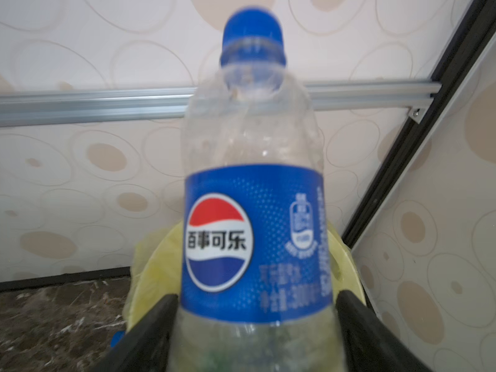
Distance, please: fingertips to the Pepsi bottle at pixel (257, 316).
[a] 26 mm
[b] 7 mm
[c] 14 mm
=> [a] 26 mm
